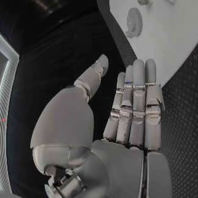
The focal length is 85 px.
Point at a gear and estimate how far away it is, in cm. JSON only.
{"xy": [134, 20], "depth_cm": 16.1}
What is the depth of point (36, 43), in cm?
110.7
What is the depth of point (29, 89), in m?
0.91
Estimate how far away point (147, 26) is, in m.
0.14
